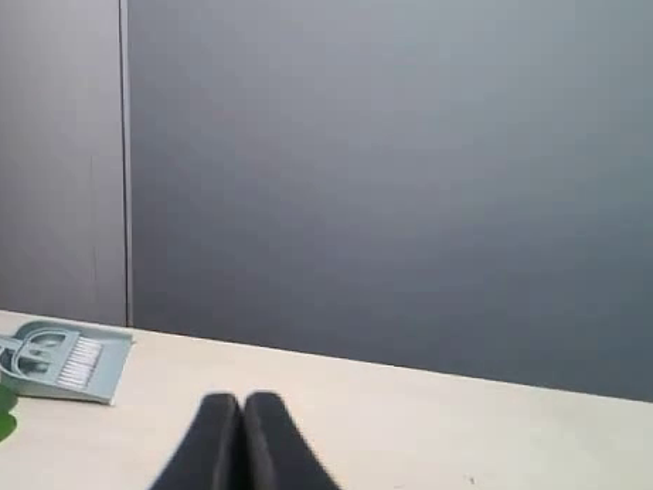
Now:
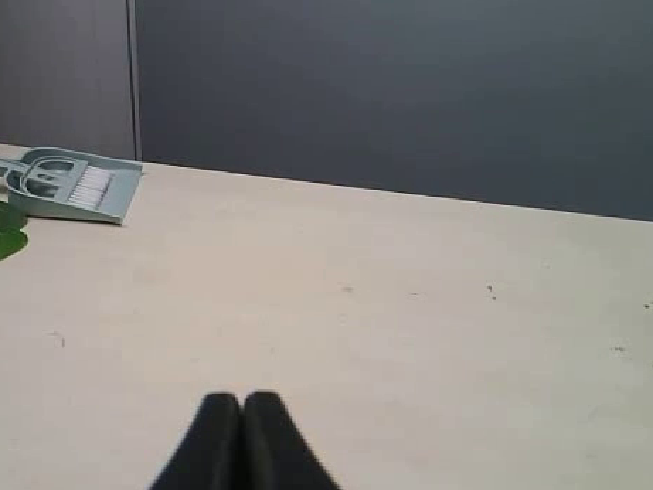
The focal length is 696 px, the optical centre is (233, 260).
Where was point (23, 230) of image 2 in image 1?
[12, 412]
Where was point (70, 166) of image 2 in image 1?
[61, 338]
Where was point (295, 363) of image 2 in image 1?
out of view
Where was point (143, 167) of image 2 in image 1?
[133, 336]
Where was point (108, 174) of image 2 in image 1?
[98, 346]
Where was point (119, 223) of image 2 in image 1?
[108, 402]
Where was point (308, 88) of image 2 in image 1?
[293, 246]
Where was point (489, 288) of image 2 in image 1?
[471, 480]
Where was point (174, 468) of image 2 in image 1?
on the gripper
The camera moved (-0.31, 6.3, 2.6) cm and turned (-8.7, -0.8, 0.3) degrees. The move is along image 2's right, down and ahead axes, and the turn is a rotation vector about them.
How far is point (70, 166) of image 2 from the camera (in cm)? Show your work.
In image 1: (61, 338)
Lens distortion: small
Without the rotation = (61, 338) rotated by (8.7, 0.8, -0.3) degrees = (72, 233)
Disparity in y = 233 - 166 = 67 px
Pixels from centre = 233 - 260 = -27 px
Depth = (focal length * move down - pixels from centre * move ahead) / disparity = (696 * 6.3 - (-27) * 2.6) / 67 = (4384.8 - (-70.2)) / 67 = 4455 / 67 = 66.5 cm
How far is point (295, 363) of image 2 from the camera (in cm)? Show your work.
In image 1: out of view, so can't triangulate
Estimated depth: about 44.3 cm
